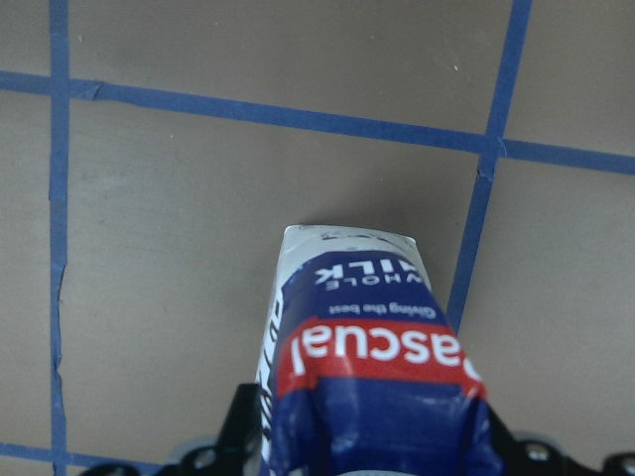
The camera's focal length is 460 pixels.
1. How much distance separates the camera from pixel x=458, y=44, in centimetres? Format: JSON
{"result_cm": 24}
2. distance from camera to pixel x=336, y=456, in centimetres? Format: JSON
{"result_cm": 9}
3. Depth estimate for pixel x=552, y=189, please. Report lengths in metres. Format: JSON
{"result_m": 0.25}
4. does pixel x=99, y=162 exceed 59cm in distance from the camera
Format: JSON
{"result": false}
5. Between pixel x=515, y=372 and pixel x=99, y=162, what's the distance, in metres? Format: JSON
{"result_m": 0.28}
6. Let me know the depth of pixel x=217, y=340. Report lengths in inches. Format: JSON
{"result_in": 11}
